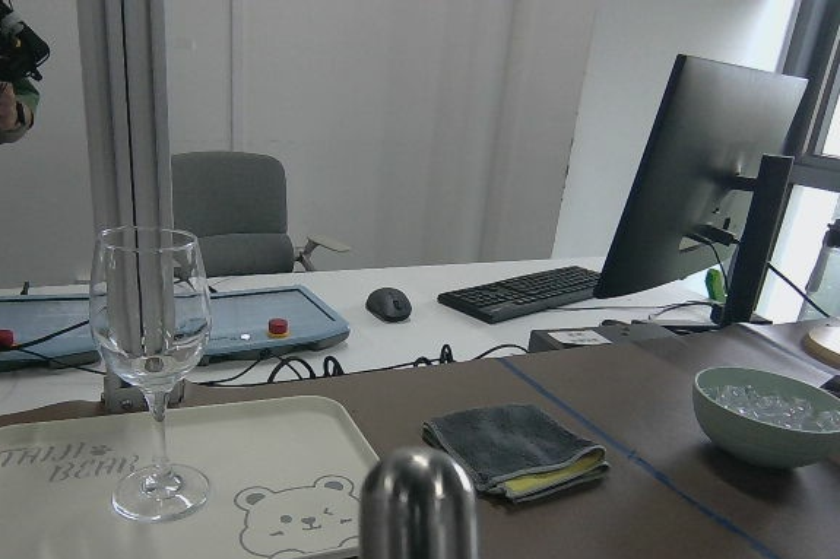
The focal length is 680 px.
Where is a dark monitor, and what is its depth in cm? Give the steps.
Position in the image: (704, 183)
Edges: (681, 278), (741, 66)
Span in the image = sqrt((741 - 681)^2 + (278 - 66)^2) = 220 px
Actual span: about 31.3 cm
Depth = focal length * actual span / span in the image = 680 * 31.3 / 220 = 96.7 cm
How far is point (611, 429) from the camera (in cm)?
66.1
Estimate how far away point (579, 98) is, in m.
2.085
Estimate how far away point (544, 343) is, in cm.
98.4
